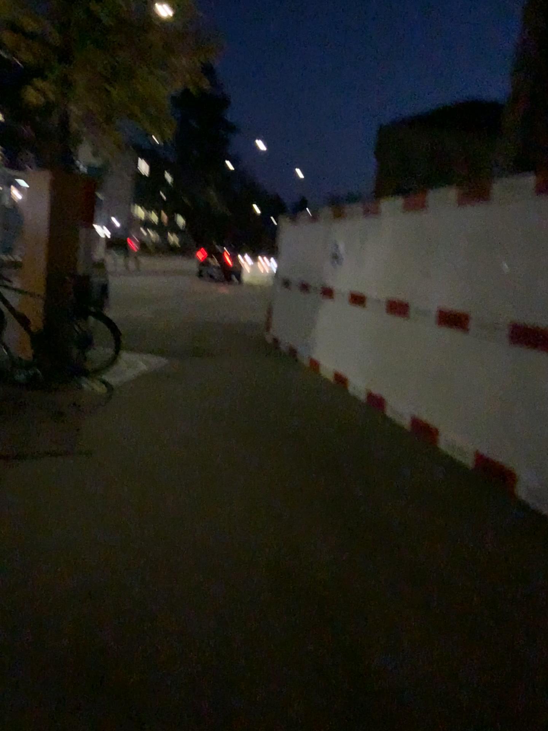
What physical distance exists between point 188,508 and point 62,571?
876mm

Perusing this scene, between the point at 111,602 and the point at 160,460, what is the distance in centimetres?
168

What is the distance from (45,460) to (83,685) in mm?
2101

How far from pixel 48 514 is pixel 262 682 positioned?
153 centimetres

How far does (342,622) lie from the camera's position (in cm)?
241

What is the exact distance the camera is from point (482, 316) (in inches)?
179

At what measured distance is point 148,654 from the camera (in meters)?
2.08

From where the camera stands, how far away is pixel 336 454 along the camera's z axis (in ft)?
15.1

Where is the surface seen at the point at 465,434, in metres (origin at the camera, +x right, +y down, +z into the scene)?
(1.48, 0.59, 4.68)

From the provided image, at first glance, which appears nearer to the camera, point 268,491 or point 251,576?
point 251,576

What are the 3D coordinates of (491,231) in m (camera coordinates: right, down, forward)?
(1.60, -0.93, 4.46)

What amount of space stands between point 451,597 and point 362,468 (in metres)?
1.67

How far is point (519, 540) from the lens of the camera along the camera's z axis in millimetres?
3404

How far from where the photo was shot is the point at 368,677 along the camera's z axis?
2104 mm

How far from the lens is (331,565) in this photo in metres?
2.86

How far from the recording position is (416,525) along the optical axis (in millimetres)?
3443

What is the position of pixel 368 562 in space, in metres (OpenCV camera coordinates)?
(0.46, 0.99, 2.94)

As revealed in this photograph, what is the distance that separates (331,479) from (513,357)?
4.97 feet

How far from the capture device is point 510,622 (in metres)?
2.53
